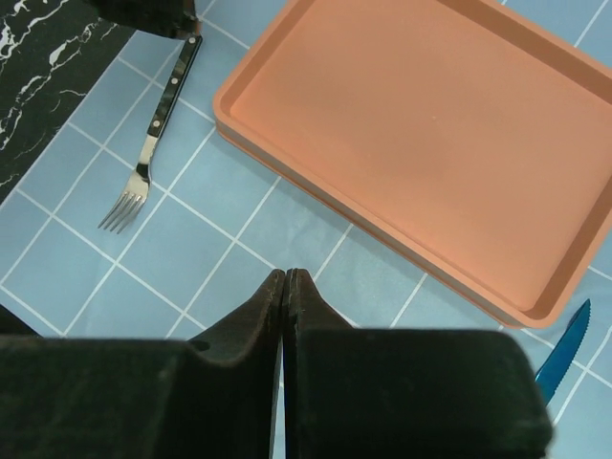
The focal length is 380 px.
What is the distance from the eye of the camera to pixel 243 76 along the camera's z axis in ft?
1.124

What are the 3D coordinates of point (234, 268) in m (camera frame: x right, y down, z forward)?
(-0.067, 0.033, 0.349)

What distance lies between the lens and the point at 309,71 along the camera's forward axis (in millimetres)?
357

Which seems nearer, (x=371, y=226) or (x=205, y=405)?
(x=205, y=405)

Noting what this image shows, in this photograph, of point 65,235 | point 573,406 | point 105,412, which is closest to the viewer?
point 105,412

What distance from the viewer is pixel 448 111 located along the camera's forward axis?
34.8 cm

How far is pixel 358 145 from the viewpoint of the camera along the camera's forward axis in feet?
1.140

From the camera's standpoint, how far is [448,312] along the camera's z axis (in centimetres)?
33.8

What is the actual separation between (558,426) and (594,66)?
31.6 cm

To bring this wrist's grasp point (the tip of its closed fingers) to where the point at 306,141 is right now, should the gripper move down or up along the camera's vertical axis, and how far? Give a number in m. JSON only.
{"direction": "up", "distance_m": 0.102}

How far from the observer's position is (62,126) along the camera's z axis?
1.220 feet

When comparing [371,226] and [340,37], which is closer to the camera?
[371,226]

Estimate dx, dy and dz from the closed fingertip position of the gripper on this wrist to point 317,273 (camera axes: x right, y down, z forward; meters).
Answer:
(0.018, 0.021, 0.197)

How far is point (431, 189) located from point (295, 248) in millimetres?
135

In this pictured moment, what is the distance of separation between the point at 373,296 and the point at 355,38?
0.807ft

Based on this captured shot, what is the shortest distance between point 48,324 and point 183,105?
245mm

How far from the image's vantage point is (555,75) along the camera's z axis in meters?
0.348

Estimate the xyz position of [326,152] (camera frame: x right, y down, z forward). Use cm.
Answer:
(1.8, -7.4, 34.7)

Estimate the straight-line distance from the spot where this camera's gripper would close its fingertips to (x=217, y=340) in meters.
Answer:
0.074

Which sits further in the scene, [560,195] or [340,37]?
[340,37]

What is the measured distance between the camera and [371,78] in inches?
13.96

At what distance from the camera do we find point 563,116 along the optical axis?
0.343m

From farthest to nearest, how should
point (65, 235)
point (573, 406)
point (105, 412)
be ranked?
point (65, 235)
point (573, 406)
point (105, 412)

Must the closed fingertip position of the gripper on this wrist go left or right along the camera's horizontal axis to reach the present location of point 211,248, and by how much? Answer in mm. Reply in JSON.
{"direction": "left", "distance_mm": 81}

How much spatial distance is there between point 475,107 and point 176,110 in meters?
0.287

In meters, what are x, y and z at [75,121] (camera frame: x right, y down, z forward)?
(-0.231, -0.111, 0.372)

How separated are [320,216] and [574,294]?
23.9 centimetres
